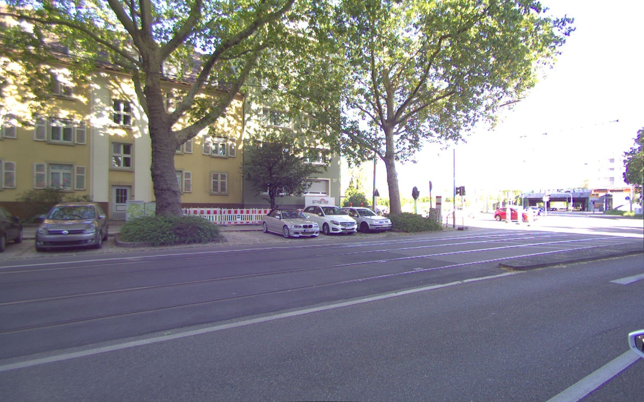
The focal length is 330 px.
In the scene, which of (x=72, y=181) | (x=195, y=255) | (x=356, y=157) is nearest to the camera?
(x=195, y=255)

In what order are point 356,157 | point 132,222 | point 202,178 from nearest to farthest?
point 132,222, point 356,157, point 202,178

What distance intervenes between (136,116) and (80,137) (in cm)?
370

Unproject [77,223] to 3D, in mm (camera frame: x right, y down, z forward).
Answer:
(-8299, 641, 11109)

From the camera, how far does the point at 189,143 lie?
2567cm

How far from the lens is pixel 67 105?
2169 cm

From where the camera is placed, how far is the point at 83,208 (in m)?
12.7

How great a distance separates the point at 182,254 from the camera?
358 inches

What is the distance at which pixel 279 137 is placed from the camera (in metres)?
27.4

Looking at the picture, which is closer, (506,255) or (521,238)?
(506,255)

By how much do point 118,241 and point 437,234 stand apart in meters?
13.8

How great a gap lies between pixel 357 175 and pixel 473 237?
2021 inches

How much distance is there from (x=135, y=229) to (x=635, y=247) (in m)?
17.3

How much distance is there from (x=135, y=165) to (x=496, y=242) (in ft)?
76.3

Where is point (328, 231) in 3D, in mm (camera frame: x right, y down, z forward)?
(216, 1466, 17954)

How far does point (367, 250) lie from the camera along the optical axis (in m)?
10.3

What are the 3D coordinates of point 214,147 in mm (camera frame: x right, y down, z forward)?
(-9095, -4407, 27253)

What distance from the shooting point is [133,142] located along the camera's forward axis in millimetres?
23545

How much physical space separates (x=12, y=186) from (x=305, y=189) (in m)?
18.8

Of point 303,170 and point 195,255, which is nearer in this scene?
point 195,255

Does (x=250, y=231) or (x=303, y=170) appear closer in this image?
(x=250, y=231)

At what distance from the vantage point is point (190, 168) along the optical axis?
25861 millimetres

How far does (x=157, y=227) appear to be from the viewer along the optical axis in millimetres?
12810
